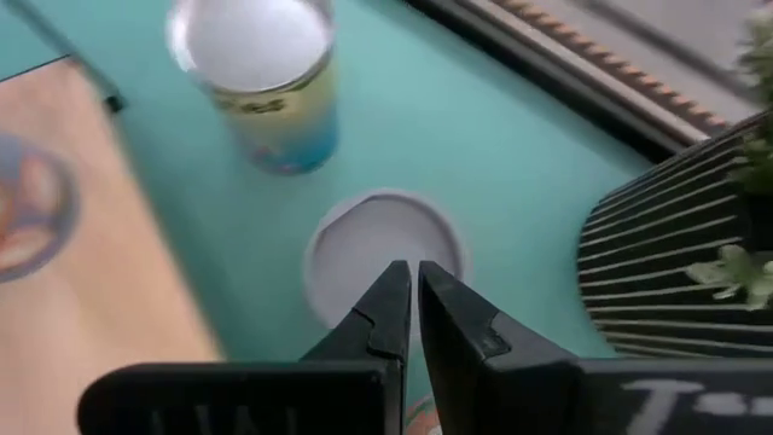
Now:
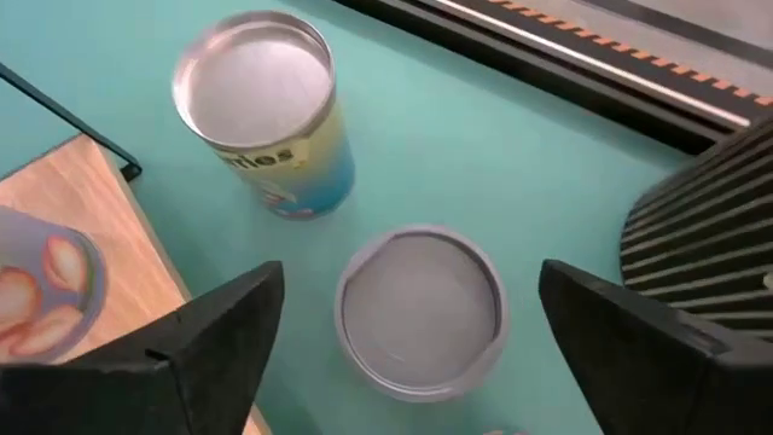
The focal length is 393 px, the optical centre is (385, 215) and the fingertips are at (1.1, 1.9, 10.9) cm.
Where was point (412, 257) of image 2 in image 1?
[384, 217]
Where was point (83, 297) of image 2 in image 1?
[54, 221]
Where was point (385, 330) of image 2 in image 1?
[351, 279]
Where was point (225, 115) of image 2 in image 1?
[220, 55]
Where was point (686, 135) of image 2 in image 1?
[652, 144]
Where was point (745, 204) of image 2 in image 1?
[689, 209]
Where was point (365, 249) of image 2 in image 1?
[341, 206]
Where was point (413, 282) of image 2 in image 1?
[382, 240]
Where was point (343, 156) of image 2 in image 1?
[329, 118]
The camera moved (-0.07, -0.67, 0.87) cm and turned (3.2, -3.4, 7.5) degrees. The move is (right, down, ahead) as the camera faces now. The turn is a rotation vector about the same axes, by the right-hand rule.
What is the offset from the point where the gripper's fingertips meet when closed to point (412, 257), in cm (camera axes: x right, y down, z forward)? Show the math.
Same point in image 1: (384, 217)
Lens distortion: small
With the camera's turn undone = (384, 217) rotated by (-3.2, 3.4, -7.5) degrees = (409, 238)
Shift in y = 238 - 257 = -19 px
Pixels from centre = 238 - 215 = 23 px
Depth = (focal length * move down - pixels from centre * move ahead) / shift = (393 * (-0.67) - 23 * 0.87) / (-19) = (-263.31 - 20.01) / (-19) = -283.32 / (-19) = 14.9 cm
Right of the camera = (x - centre x) * depth / focal length = (412 - 385) * 14.9 / 393 = 1.0 cm
Down from the camera = (y - centre y) * depth / focal length = (257 - 215) * 14.9 / 393 = 1.6 cm
From the fingertips = (right, down, depth) - fingertips = (1.0, 1.6, 14.9) - (1.1, 1.9, 10.9) = (-0.1, -0.3, 4.0) cm
If I closed now, would that point be between the fingertips? no
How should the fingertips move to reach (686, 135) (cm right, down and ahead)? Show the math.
Same point in image 1: (652, 144)
Lens distortion: small, but the point shifts too little to triangulate reliably
Depth ~ 24.7 cm
Right of the camera ~ 19.2 cm
Down from the camera ~ -5.1 cm
From the fingertips = (right, down, depth) - fingertips = (19.2, -5.1, 24.7) - (1.1, 1.9, 10.9) = (18.1, -7.0, 13.8) cm
If I closed now, would that point be between the fingertips? no
